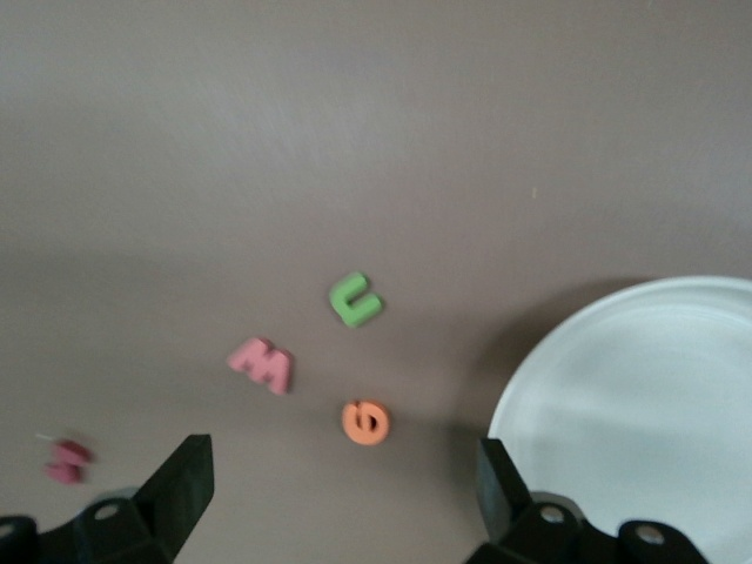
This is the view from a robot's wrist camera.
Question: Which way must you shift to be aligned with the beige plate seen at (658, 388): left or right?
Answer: It's right for the beige plate seen at (658, 388).

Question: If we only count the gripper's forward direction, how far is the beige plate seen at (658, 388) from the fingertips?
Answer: Looks like 77mm.

